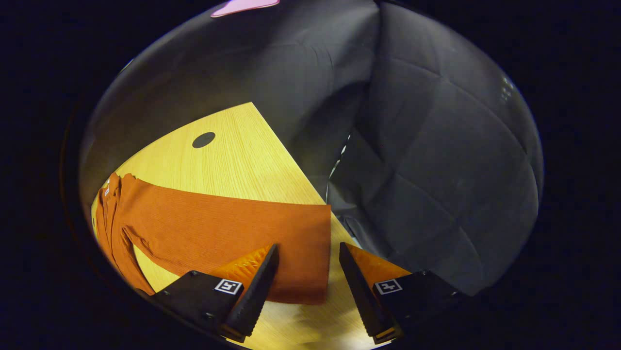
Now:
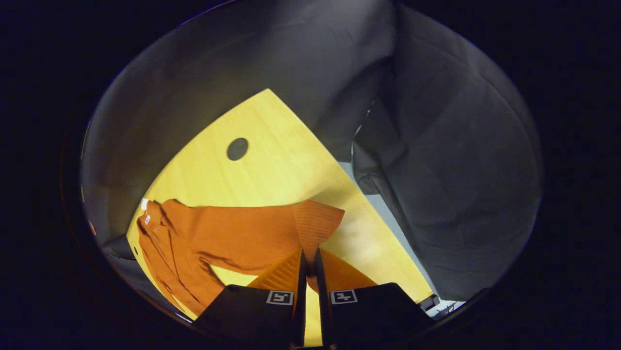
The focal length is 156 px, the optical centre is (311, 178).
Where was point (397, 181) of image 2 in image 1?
[372, 220]
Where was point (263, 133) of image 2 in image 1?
[231, 132]
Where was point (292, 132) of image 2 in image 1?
[257, 131]
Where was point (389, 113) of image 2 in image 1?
[365, 145]
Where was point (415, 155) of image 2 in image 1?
[392, 186]
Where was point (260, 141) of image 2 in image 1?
[226, 136]
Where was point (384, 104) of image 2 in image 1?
[361, 136]
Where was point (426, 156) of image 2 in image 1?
[403, 186]
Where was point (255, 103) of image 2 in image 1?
[235, 111]
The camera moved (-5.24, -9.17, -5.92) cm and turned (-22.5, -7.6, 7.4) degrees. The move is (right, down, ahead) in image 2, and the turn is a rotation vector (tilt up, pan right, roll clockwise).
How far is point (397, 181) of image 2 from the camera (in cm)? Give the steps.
Match in image 1: (372, 220)
Lens distortion: too large to triangulate
Depth by eye ≈ 65.3 cm
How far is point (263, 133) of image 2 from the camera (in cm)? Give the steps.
Match in image 1: (231, 132)
Lens distortion: too large to triangulate
Depth by eye ≈ 29.9 cm
